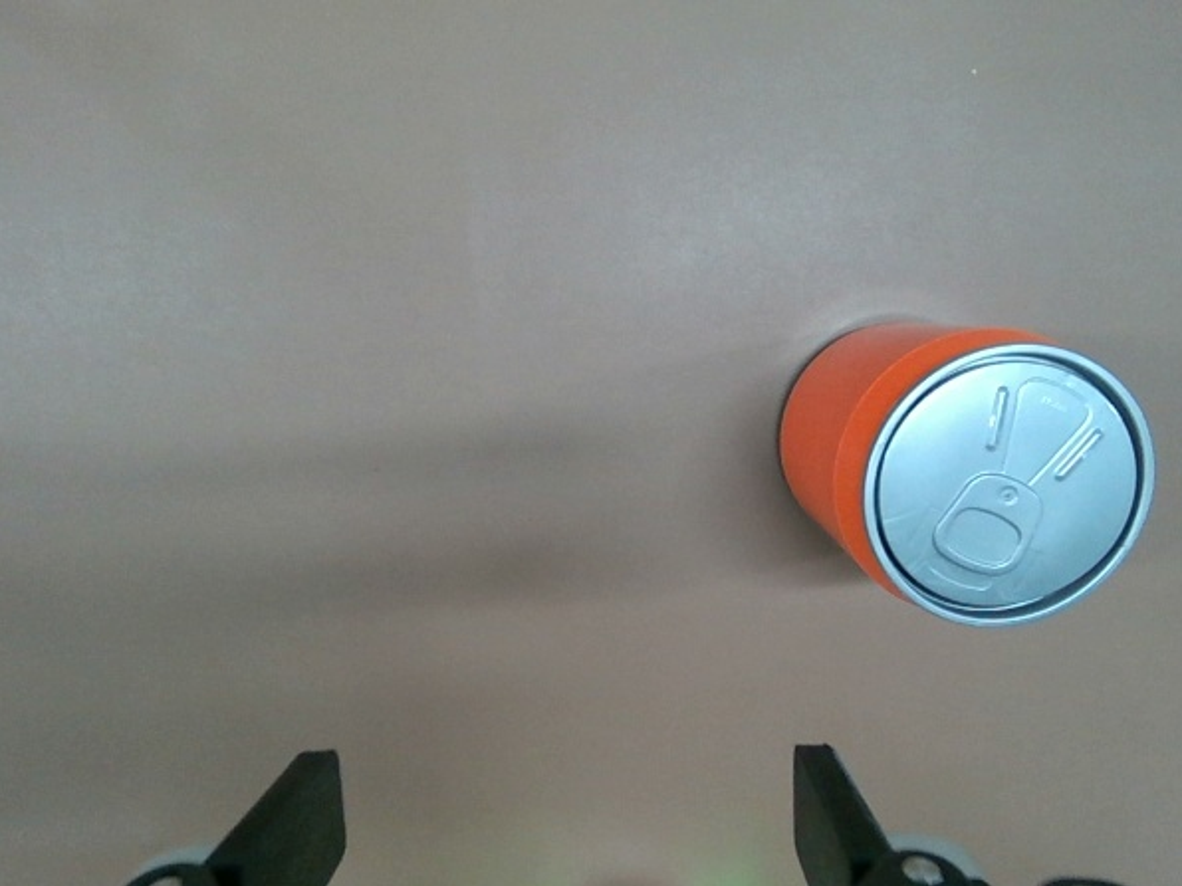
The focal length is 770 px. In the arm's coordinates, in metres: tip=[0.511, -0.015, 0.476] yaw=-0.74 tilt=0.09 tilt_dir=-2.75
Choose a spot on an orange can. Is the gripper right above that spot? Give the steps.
Orange can: at (974, 460)
Where the gripper would land: (623, 435)
Offset right in the picture ≈ 0.206 m
Offset up in the picture ≈ 0.013 m, after correcting for the viewing angle (in raw pixels, the point is below the landing spot)
Picture right, in the arm's axes = (cos(yaw), sin(yaw)) = (cos(-0.74), sin(-0.74)) = (0.738, -0.674)
Picture up, in the arm's axes = (-sin(yaw), cos(yaw)) = (0.674, 0.738)
Move = offset right · picture right + offset up · picture up = 0.206 · (0.738, -0.674) + 0.013 · (0.674, 0.738) = (0.161, -0.129) m
New position = tip + move = (0.511, -0.015) + (0.161, -0.129) = (0.672, -0.144) m
Distance to move = √(0.161² + (-0.129)²) = 0.206 m
Lined up (within 0.02 m)? 0.206 ≥ 0.02, so no
